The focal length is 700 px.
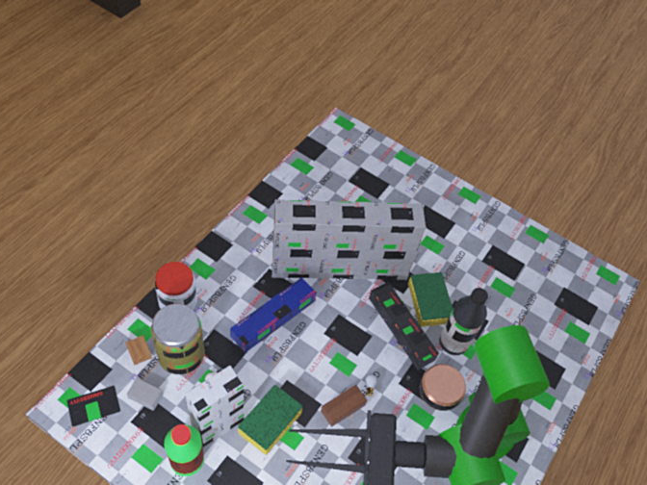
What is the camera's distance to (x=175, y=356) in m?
1.251

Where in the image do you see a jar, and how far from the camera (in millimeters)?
[175,285], 1319 millimeters

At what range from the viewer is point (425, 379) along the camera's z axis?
1.325 meters

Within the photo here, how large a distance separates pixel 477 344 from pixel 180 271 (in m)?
0.595

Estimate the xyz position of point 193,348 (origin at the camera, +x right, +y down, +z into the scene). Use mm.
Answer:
(-233, 190, 1255)

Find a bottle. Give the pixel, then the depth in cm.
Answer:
(464,322), 128.8 cm

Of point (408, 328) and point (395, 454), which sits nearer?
point (395, 454)

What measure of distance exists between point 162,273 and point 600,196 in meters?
1.747

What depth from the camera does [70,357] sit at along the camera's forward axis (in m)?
1.975

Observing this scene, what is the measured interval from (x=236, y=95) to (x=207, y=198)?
48.6 centimetres

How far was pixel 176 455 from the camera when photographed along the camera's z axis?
1.141 metres

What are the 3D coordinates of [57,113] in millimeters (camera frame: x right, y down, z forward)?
(-930, -453, 2469)

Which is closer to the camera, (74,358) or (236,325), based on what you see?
(236,325)

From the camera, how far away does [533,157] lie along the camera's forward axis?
2.558 metres

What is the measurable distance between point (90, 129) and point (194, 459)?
1594mm

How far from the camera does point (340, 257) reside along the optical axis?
1.403 m

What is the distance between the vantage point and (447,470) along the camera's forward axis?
1053mm

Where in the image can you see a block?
[144, 394]

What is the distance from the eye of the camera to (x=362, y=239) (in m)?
1.351

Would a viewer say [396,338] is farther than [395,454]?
Yes
